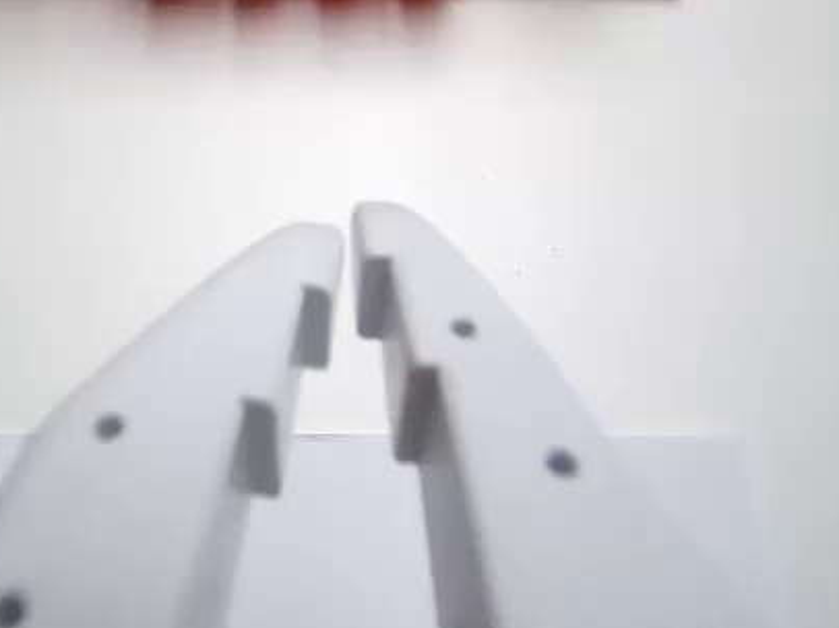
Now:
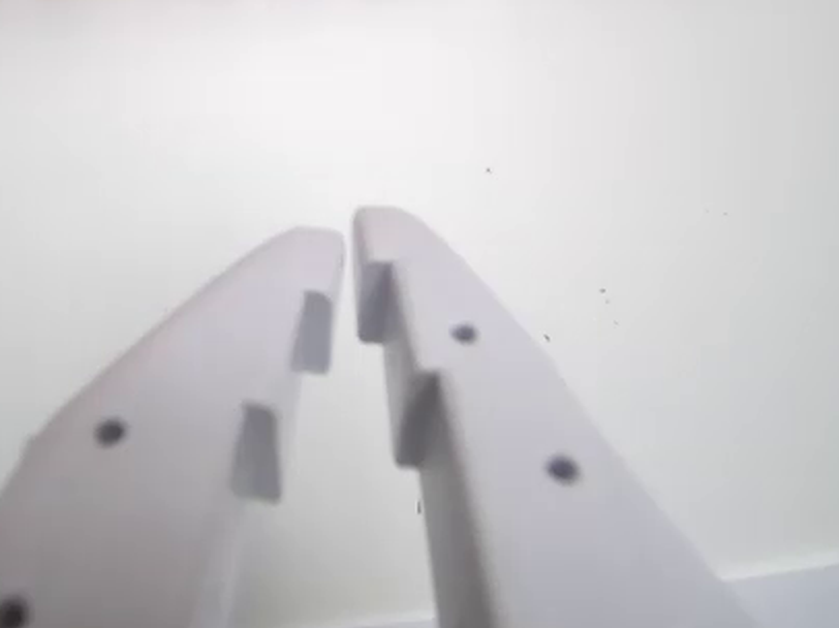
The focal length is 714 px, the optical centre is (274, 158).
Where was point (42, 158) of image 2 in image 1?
[228, 144]
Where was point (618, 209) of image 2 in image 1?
[564, 203]
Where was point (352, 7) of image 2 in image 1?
[406, 83]
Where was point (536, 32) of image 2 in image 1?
[513, 104]
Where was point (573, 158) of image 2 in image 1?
[536, 172]
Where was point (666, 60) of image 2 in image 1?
[591, 125]
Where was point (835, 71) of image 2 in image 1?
[697, 139]
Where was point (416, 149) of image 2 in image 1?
[442, 159]
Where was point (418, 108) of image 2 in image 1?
[443, 138]
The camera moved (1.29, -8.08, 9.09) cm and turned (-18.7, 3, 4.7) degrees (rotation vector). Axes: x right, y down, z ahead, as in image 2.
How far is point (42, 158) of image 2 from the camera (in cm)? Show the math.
Same point in image 1: (228, 144)
Lens distortion: small
With the camera's turn undone = (228, 144) rotated by (18.7, -3, -4.7) degrees = (175, -94)
Shift in y = -94 − 158 = -252 px
Pixels from centre = -94 − 158 = -252 px
Depth = (focal length × move down − pixels from centre × move ahead) ÷ shift = (714 × (-8.08) − (-252) × 9.09) ÷ (-252) = (-5769.12 − (-2290.68)) ÷ (-252) = -3478.44 ÷ (-252) = 13.8 cm
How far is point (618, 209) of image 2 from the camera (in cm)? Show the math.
Same point in image 1: (564, 203)
Lens distortion: small
With the camera's turn undone = (564, 203) rotated by (18.7, -3, -4.7) degrees = (524, -56)
Shift in y = -56 − 209 = -265 px
Pixels from centre = -56 − 158 = -214 px
Depth = (focal length × move down − pixels from centre × move ahead) ÷ shift = (714 × (-8.08) − (-214) × 9.09) ÷ (-265) = (-5769.12 − (-1945.26)) ÷ (-265) = -3823.86 ÷ (-265) = 14.4 cm
